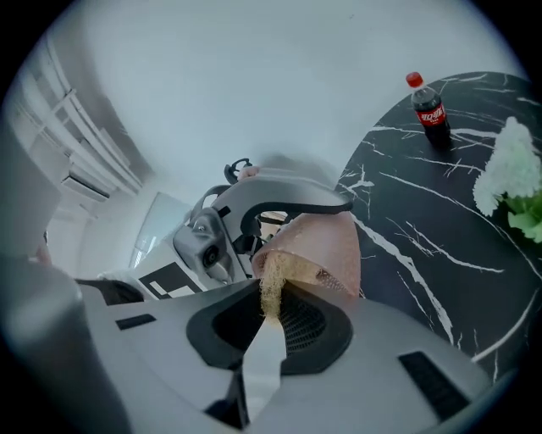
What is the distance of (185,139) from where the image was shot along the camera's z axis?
889mm

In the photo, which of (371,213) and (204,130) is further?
(204,130)

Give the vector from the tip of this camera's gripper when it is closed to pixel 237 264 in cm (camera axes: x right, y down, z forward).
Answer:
(-2.7, -0.7, 1.2)

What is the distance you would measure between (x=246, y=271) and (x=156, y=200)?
2862 mm

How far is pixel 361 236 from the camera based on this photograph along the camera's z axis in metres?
0.27

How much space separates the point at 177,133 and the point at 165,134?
0.17 meters

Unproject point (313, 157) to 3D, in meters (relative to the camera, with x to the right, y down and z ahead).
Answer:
(0.280, -0.401, 0.797)

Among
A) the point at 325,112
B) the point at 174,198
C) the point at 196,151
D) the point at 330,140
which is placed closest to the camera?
the point at 325,112

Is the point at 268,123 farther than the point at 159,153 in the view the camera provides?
No

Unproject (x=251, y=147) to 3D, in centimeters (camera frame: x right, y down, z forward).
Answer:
(-14.9, -50.4, 86.6)

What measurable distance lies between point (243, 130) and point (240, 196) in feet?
2.83

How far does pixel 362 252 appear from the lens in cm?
25.5

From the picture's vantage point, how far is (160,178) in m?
1.74

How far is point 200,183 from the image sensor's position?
5.125 feet

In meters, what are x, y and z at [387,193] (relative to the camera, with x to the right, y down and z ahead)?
(0.273, -0.054, 0.241)

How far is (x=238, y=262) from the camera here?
11.8 centimetres

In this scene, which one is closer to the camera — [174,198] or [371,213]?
[371,213]

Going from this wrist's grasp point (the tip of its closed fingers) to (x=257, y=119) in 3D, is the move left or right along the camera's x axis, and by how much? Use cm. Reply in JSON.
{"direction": "left", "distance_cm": 7.8}

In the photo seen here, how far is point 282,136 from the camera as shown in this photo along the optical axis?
71.7 cm

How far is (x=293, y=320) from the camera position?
78 mm

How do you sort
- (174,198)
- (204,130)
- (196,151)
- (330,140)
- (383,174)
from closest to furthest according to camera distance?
1. (383,174)
2. (330,140)
3. (204,130)
4. (196,151)
5. (174,198)

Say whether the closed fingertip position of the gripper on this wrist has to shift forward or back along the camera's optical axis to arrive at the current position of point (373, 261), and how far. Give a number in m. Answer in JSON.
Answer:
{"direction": "forward", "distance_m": 0.117}

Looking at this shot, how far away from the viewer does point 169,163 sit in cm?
128.1

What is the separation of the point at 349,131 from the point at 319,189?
29.12 inches

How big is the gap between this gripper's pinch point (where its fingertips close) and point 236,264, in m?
0.03

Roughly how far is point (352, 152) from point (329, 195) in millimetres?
815

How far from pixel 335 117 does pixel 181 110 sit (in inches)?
39.00
